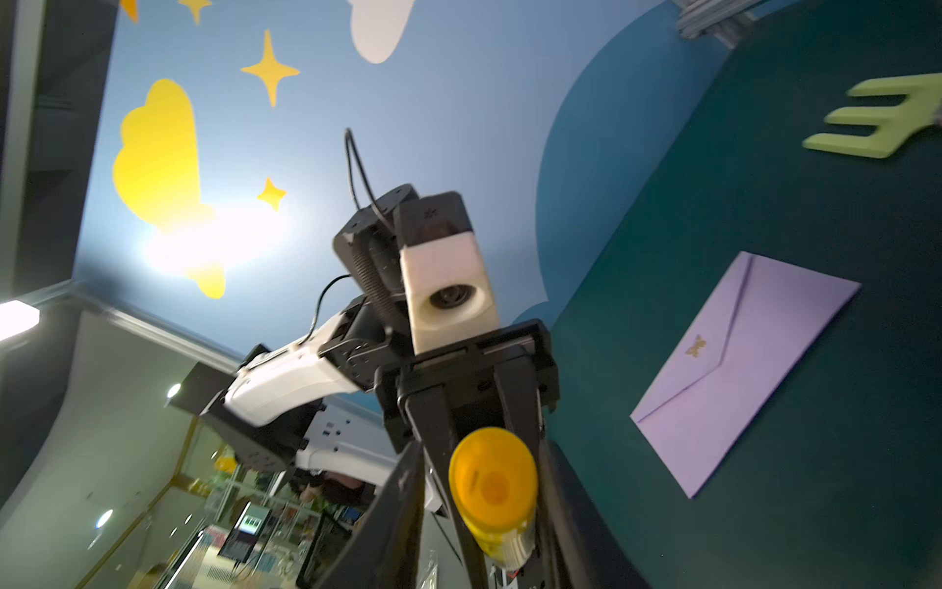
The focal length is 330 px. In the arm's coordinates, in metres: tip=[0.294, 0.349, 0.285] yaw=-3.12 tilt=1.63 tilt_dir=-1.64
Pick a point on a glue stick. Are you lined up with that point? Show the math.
Glue stick: pixel (492, 471)
Spot straight below the gripper: (489, 465)
Gap right in the picture ≈ 0.001 m
Gap up in the picture ≈ -0.003 m
Picture right, in the arm's axes = (cos(yaw), sin(yaw)) = (cos(-3.12), sin(-3.12)) = (-1.000, -0.022)
Picture up, in the arm's axes = (-sin(yaw), cos(yaw)) = (0.022, -1.000)
Move = gap right × picture right + gap up × picture up = 0.001 × (-1.000, -0.022) + (-0.003) × (0.022, -1.000) = (-0.001, 0.003) m
Target = tip + move = (0.294, 0.349) + (-0.001, 0.003) = (0.293, 0.352) m
Length of the move = √((-0.001)² + 0.003²) = 0.003 m
Lined up (within 0.02 m)? 0.003 < 0.02, so yes
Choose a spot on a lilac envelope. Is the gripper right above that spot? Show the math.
Lilac envelope: pixel (773, 303)
Spot straight below the gripper: (489, 465)
Gap right in the picture ≈ 0.102 m
Gap up in the picture ≈ 0.214 m
Picture right, in the arm's axes = (cos(yaw), sin(yaw)) = (cos(-3.12), sin(-3.12)) = (-1.000, -0.022)
Picture up, in the arm's axes = (-sin(yaw), cos(yaw)) = (0.022, -1.000)
Move = gap right × picture right + gap up × picture up = 0.102 × (-1.000, -0.022) + 0.214 × (0.022, -1.000) = (-0.097, -0.216) m
Target = tip + move = (0.294, 0.349) + (-0.097, -0.216) = (0.197, 0.133) m
Length of the move = √((-0.097)² + (-0.216)²) = 0.237 m
Lined up (within 0.02 m)? 0.237 ≥ 0.02, so no
